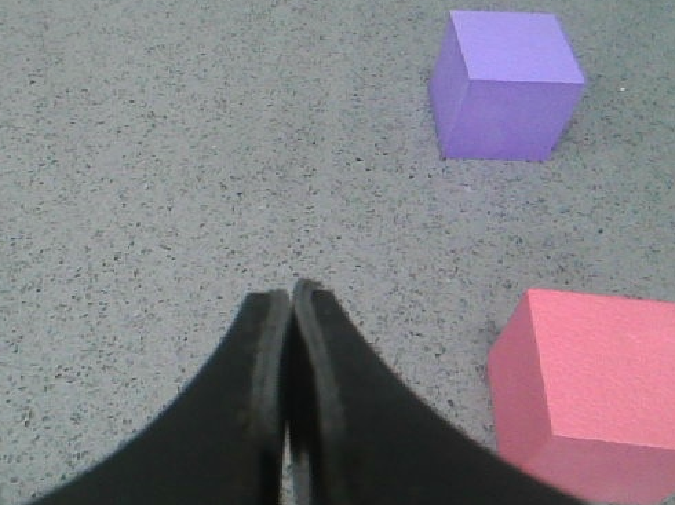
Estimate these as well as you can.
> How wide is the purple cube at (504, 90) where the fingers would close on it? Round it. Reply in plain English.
Around 9 cm across.
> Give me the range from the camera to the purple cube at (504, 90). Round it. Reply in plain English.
Approximately 35 cm.
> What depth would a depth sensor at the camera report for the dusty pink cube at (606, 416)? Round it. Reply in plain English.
Depth: 23 cm.
